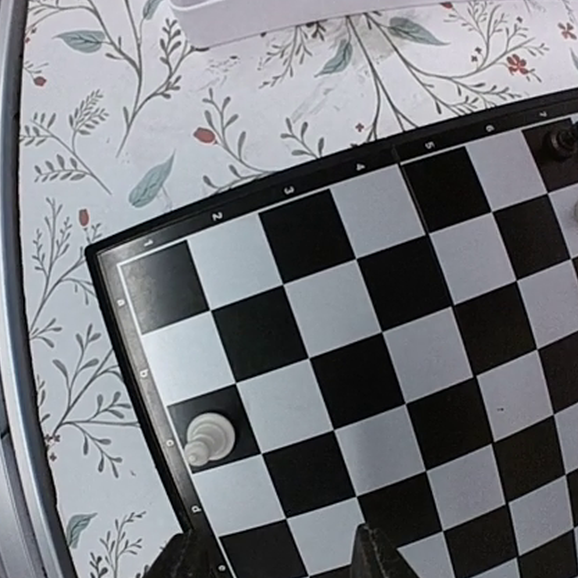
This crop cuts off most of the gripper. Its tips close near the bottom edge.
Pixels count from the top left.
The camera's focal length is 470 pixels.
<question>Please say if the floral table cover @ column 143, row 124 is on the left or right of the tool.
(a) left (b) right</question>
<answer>a</answer>
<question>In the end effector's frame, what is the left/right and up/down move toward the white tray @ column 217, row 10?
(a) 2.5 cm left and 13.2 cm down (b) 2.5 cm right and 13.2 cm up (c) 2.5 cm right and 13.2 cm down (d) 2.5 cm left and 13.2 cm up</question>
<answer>d</answer>
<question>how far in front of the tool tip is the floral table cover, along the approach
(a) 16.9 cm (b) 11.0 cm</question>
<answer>a</answer>
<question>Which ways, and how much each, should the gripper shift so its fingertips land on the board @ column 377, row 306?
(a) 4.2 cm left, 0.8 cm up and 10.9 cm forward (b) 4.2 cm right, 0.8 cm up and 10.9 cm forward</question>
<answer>b</answer>
